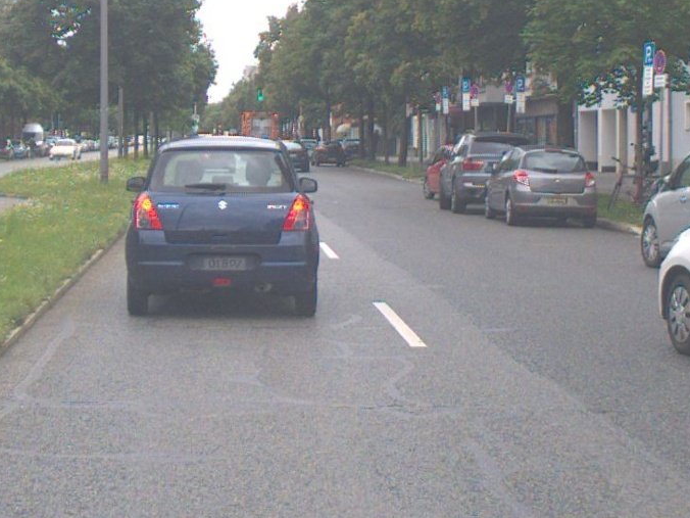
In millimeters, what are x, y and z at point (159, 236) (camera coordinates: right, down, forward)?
(-1520, -171, 13505)

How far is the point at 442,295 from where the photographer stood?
16.5 meters

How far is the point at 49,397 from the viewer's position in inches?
383

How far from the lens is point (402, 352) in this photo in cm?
1229

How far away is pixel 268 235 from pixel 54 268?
3585 mm

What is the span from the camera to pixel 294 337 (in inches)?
512

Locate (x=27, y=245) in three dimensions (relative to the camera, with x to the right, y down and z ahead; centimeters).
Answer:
(-357, -14, 1842)

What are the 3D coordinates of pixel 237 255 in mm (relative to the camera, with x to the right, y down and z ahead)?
(-878, -28, 13448)

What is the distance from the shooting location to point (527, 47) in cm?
4013

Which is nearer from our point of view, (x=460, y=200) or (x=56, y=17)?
(x=460, y=200)

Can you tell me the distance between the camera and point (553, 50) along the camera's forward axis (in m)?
33.9

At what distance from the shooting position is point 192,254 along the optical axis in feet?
44.1

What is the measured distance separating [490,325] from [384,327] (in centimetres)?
103

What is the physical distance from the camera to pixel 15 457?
7.98 meters

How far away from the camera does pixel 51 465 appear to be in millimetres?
7702

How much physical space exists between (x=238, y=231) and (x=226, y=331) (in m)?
0.78

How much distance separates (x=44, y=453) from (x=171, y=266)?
5486mm

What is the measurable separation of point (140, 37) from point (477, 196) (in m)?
23.1

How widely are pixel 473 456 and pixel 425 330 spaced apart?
5612 millimetres
